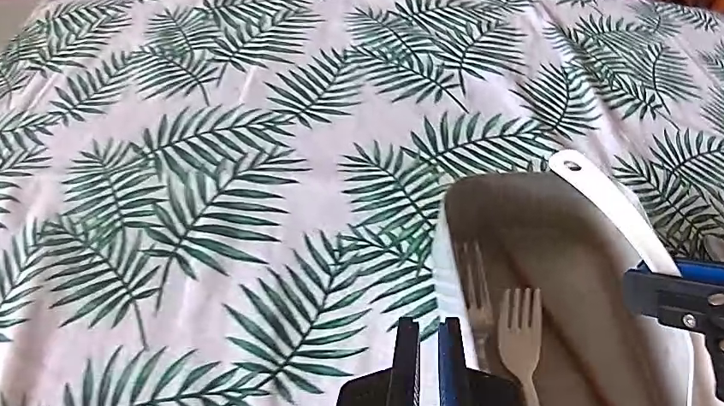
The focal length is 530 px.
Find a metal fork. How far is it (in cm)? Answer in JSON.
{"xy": [487, 321], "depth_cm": 27.4}
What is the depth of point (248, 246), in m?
0.304
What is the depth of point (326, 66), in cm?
43.6
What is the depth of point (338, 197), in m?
0.340
